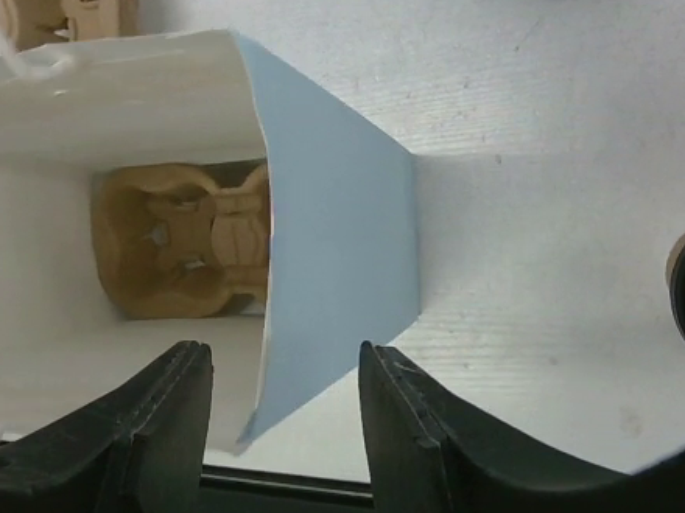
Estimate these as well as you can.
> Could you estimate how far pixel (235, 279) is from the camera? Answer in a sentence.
It's roughly 39.9 cm from the lens.
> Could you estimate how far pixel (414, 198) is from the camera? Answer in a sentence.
It's roughly 40.2 cm from the lens.
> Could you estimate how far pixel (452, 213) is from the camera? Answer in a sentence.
It's roughly 40.5 cm from the lens.
